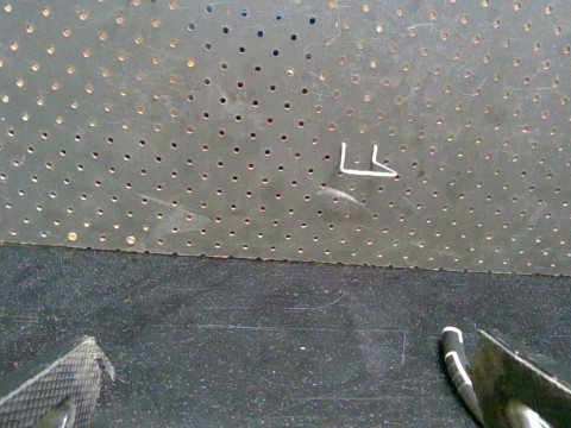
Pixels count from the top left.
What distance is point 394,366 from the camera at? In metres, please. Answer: 0.28m
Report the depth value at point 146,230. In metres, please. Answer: 0.35m
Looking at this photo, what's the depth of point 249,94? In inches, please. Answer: 12in
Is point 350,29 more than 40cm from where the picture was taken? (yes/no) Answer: No
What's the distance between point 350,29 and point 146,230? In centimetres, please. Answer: 24cm
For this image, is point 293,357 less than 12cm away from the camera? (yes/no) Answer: No
